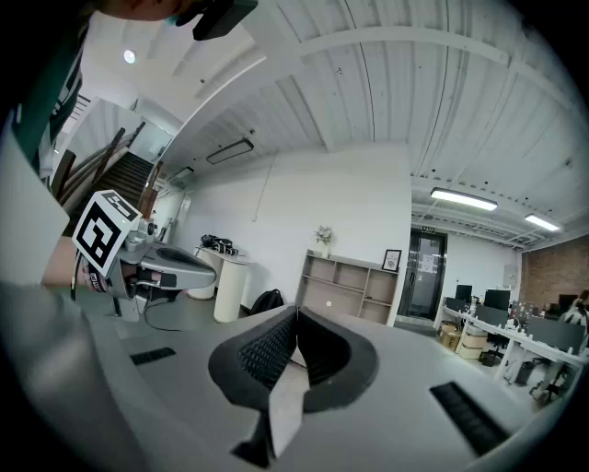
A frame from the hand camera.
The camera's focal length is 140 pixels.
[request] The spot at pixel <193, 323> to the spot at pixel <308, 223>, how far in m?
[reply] Approx. 1.73 meters.
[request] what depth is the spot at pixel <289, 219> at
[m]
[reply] Approx. 1.80 meters.
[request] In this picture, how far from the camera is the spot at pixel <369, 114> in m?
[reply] Approx. 1.21 meters.
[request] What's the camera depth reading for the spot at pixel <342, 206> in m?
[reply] Approx. 1.53 meters.
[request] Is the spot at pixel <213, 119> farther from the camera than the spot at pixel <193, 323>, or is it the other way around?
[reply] The spot at pixel <213, 119>.
